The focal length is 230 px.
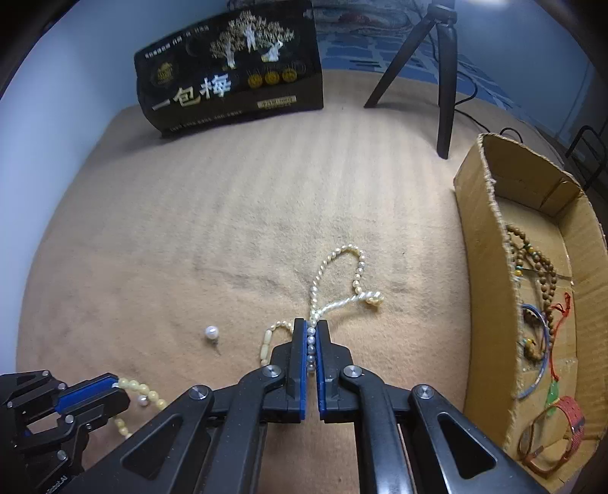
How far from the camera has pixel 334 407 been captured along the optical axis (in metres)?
0.065

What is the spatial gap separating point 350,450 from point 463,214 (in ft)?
0.613

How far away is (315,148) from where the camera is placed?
0.693 ft

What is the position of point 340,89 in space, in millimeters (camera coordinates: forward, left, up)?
(272, -51, 257)

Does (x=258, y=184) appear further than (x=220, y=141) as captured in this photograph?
No

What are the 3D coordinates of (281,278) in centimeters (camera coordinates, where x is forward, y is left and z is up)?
(15.7, 1.6, -1.0)

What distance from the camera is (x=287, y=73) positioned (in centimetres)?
19.9

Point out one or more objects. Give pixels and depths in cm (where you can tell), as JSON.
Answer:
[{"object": "bracelet", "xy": [142, 391]}, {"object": "cardboard box", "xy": [490, 243], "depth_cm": 10.4}, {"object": "white pearl necklace", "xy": [342, 273]}, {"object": "black tripod", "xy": [442, 76]}, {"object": "single pearl earring", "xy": [211, 333], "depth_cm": 13.9}, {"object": "black snack bag", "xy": [231, 72], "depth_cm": 19.3}]

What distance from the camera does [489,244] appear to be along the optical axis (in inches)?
4.12

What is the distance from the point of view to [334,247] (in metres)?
0.164

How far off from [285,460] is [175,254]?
176 mm

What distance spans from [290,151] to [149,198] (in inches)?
6.40

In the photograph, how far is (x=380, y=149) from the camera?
20.6cm

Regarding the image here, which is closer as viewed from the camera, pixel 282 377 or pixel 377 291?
pixel 282 377

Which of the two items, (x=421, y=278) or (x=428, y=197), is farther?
(x=428, y=197)

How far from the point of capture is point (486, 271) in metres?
0.110

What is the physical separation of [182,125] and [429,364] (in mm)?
368

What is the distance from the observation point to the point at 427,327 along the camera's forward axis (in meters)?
0.133
